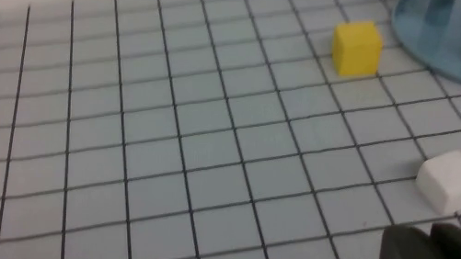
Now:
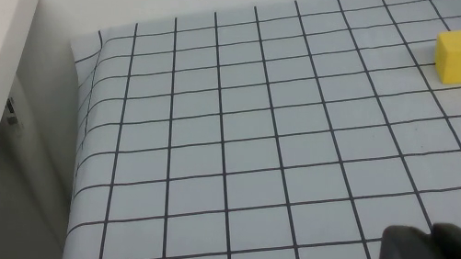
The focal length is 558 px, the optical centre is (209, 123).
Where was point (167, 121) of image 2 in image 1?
[64, 122]
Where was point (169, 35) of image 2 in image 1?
[66, 22]
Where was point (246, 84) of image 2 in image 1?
[148, 78]
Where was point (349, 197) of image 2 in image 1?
[250, 201]
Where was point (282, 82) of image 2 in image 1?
[184, 76]
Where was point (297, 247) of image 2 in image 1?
[200, 257]
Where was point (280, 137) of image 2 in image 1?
[182, 137]
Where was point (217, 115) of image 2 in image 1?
[118, 114]
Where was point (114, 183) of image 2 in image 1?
[6, 196]
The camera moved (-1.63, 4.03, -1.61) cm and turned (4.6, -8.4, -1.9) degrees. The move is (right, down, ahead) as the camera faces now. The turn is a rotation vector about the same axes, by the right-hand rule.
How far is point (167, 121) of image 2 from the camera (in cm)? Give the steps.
Match in image 1: (64, 122)
Lens distortion: small
Corrected for the turn = (64, 122) rotated by (-4.6, 8.4, 1.9) degrees = (148, 163)
Disparity in y = 163 - 121 = 42 px
Pixels from centre = 163 - 123 = 40 px
Depth = (focal length * move down - pixels from centre * move ahead) / disparity = (558 * 4.03 - 40 * (-1.61)) / 42 = (2248.74 - (-64.4)) / 42 = 2313.14 / 42 = 55.1 cm
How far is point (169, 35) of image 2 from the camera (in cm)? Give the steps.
Match in image 1: (66, 22)
Lens distortion: small
Corrected for the turn = (66, 22) rotated by (-4.6, 8.4, 1.9) degrees = (154, 67)
Disparity in y = 67 - 35 = 32 px
Pixels from centre = 67 - 123 = -56 px
Depth = (focal length * move down - pixels from centre * move ahead) / disparity = (558 * 4.03 - (-56) * (-1.61)) / 32 = (2248.74 - 90.16) / 32 = 2158.58 / 32 = 67.5 cm
